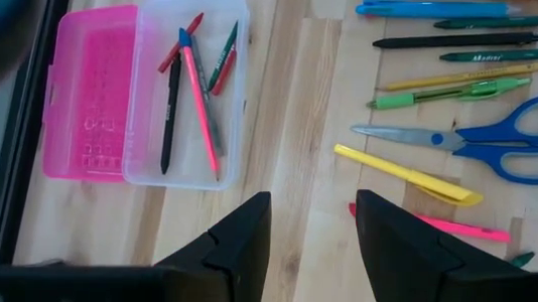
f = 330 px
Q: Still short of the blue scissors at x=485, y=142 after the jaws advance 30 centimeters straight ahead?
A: Nope.
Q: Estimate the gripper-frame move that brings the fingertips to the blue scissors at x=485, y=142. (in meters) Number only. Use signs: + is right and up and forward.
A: [0.168, -0.037, 0.180]
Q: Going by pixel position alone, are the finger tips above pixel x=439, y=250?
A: Yep.
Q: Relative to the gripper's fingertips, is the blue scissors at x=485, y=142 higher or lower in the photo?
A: Higher.
